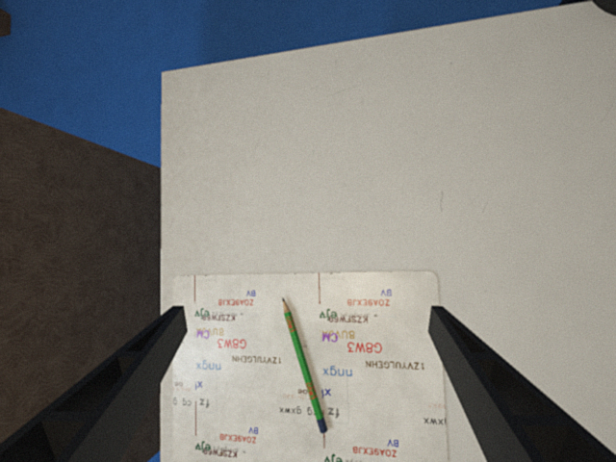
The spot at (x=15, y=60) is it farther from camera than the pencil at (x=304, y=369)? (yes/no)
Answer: Yes.
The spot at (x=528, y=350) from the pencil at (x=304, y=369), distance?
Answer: About 22.3 cm.
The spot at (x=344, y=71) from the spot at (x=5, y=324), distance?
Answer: About 64.6 cm.
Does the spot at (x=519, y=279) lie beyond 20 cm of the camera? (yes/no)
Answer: Yes.
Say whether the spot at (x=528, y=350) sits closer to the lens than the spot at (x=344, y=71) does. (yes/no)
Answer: Yes.
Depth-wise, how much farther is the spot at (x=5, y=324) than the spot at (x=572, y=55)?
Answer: About 21.2 cm.
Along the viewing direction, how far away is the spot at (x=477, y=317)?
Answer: About 34.1 cm.
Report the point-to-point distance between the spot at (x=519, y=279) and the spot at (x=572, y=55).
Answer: About 22.8 cm.
